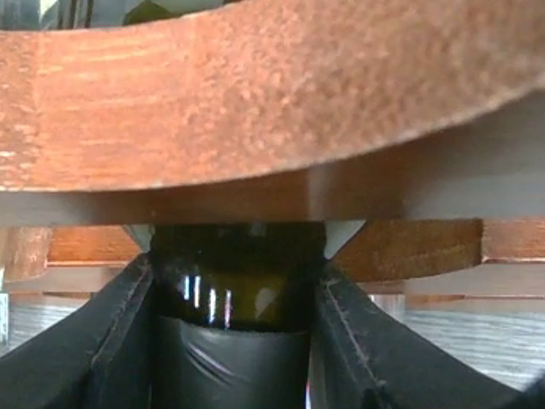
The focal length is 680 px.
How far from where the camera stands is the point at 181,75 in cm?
8.1

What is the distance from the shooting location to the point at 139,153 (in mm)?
81

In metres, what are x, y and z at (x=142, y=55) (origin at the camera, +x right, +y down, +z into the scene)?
(-0.016, -0.019, 0.083)

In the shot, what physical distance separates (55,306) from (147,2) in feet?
0.78

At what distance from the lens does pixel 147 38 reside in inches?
3.30

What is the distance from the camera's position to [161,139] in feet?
0.27

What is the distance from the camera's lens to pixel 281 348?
0.376 ft

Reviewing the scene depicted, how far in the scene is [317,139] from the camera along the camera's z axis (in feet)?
0.24

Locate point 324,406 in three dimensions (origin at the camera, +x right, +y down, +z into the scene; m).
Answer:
(0.009, 0.034, 0.116)

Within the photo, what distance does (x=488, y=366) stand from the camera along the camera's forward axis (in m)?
0.27

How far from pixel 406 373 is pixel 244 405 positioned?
3.8cm

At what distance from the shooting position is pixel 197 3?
0.10 meters

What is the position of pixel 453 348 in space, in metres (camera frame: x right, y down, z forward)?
(0.072, 0.057, 0.273)

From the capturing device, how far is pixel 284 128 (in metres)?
0.07

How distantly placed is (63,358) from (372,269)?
3.14 inches

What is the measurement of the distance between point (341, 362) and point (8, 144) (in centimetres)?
5.3

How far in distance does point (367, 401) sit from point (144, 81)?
1.80 inches
